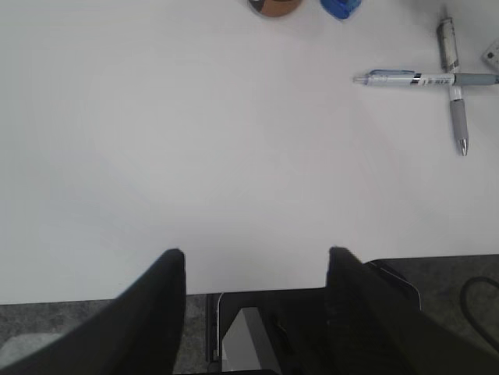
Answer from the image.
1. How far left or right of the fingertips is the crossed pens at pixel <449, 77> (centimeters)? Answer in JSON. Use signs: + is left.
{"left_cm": -18.7}
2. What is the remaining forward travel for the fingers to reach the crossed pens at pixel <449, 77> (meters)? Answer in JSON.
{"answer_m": 0.279}
